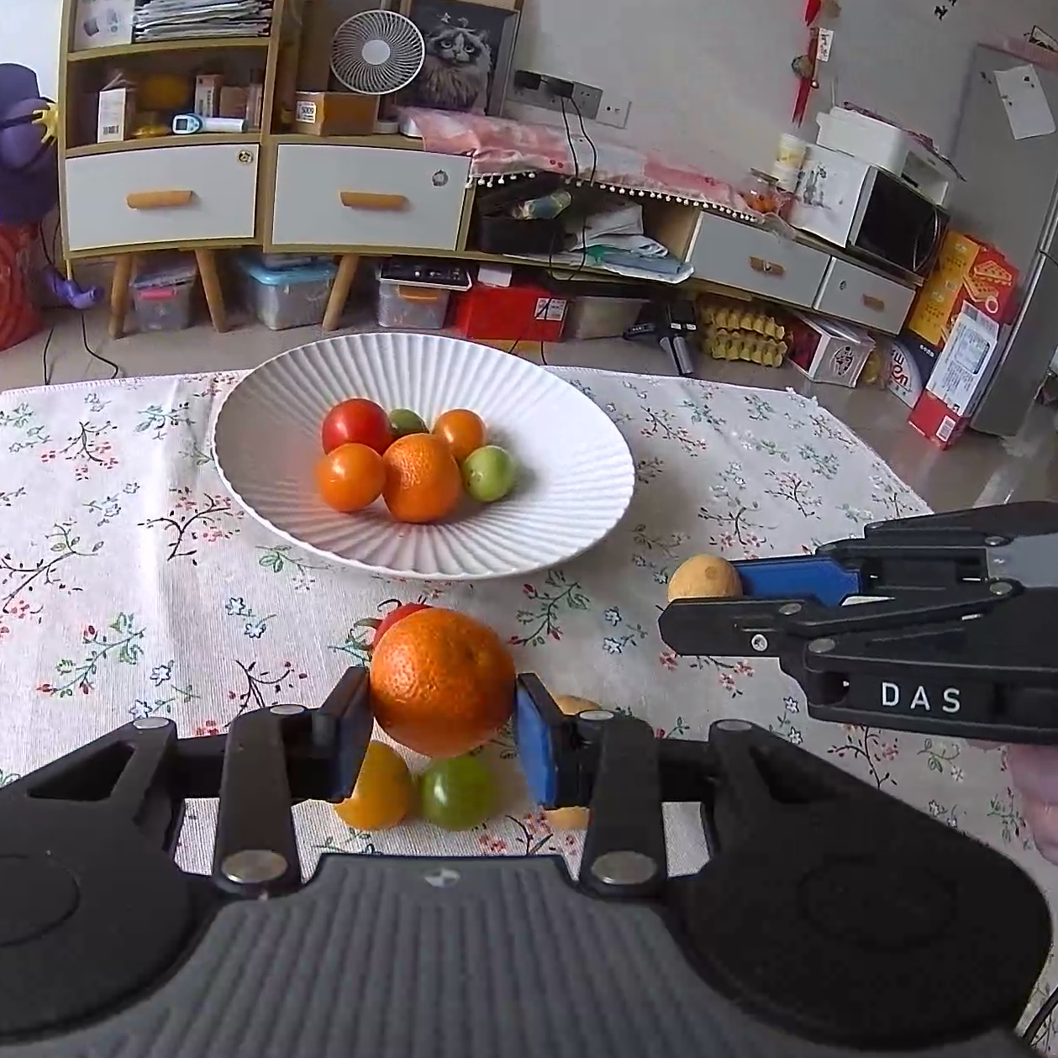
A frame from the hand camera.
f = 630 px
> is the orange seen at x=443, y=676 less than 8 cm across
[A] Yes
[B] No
[A]
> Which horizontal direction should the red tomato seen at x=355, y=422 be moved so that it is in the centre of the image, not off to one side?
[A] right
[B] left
[A]
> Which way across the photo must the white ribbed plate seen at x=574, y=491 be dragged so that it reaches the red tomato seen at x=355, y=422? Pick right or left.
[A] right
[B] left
[B]
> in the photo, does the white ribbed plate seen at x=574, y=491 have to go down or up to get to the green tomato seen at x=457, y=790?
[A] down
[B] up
[A]
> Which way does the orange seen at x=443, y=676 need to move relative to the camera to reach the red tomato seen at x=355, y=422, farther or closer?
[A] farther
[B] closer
[A]
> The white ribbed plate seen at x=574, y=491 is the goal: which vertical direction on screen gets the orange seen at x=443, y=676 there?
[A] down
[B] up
[B]
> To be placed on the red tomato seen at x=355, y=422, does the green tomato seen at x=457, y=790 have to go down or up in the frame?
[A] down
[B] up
[B]
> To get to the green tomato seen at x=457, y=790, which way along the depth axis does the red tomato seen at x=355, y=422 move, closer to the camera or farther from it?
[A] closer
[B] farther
[A]
